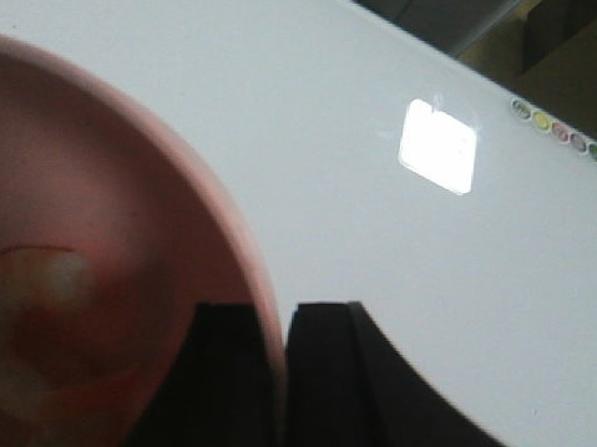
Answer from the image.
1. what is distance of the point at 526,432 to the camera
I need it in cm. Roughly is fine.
Somewhere near 54 centimetres.
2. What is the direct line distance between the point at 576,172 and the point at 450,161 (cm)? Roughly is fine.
That's roughly 20 centimetres.
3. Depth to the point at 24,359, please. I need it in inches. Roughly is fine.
7 inches or so.
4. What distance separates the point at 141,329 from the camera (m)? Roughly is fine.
The depth is 0.17 metres.
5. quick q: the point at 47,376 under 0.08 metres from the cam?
nope
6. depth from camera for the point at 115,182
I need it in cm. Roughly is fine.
The point at 115,182 sits about 16 centimetres away.
